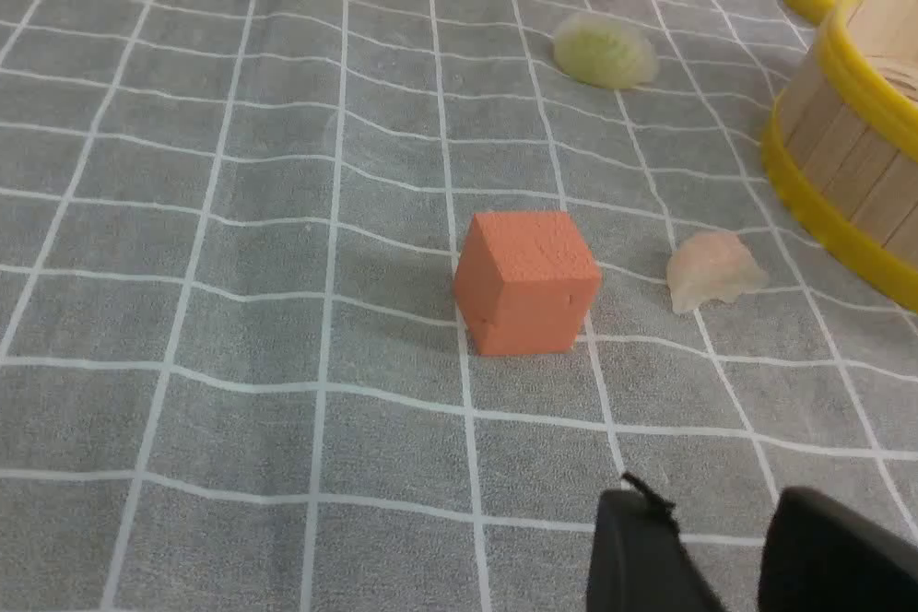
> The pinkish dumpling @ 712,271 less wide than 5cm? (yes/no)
yes
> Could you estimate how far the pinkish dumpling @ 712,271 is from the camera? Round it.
32cm
